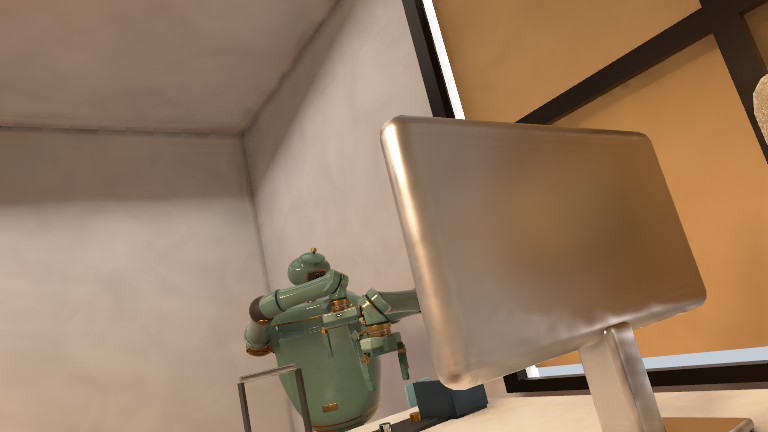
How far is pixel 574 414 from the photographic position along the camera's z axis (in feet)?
3.144

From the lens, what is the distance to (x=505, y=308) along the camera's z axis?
573 mm

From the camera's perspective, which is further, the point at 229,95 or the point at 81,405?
the point at 229,95

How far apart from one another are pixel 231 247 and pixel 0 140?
1.517 m

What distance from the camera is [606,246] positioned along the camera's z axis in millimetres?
718

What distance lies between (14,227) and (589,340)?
3.363 metres

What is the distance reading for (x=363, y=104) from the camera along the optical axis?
254.9 centimetres

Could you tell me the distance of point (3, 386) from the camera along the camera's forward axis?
107.05 inches

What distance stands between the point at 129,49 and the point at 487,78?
1931 millimetres

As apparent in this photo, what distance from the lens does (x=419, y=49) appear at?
206.3 cm

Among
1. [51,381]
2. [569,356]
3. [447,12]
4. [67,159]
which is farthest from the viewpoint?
[67,159]

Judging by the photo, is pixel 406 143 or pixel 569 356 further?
pixel 569 356

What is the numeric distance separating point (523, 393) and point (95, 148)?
3.052 meters

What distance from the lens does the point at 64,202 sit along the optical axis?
123.95 inches

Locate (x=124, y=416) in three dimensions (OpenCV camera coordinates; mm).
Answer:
(-1524, 1177, 2970)

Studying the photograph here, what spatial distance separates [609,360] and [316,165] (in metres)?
2.490

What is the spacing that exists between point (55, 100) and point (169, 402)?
6.330ft

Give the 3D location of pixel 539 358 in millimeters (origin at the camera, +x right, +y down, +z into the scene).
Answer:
(181, 166, 588)

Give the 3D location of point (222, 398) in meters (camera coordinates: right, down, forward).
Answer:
(-1.050, 1.186, 3.288)

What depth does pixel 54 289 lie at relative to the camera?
9.773 ft

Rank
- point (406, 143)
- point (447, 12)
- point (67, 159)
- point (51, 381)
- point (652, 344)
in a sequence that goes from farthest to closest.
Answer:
point (67, 159) > point (51, 381) > point (447, 12) > point (652, 344) > point (406, 143)

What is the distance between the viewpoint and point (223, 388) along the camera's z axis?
10.859ft

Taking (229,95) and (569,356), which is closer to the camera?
(569,356)
